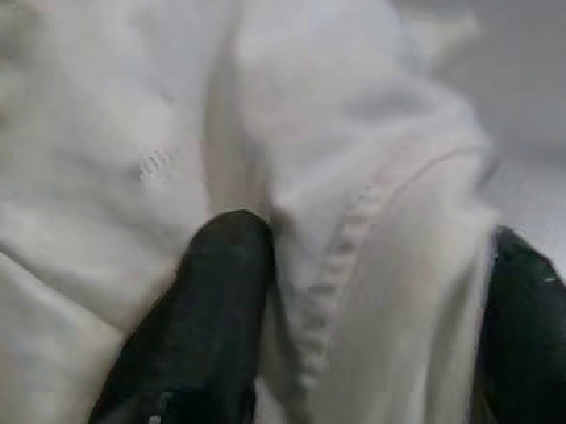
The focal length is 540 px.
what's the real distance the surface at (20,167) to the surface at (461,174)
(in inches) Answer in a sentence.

The direct distance between the surface at (20,167) and the surface at (461,174) works out to 3.5 inches.

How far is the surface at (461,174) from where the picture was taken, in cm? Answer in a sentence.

From the lens, the surface at (461,174) is about 8.4 centimetres away.

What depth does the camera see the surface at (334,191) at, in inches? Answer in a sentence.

The range from the camera to the surface at (334,191) is 3.5 inches.

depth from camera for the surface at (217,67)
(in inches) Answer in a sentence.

The surface at (217,67) lies at roughly 5.1 inches from the camera.

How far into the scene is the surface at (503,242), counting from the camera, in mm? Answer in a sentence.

Relative to the camera, the surface at (503,242) sits at a depth of 75 millimetres.

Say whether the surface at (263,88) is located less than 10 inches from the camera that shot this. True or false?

True.

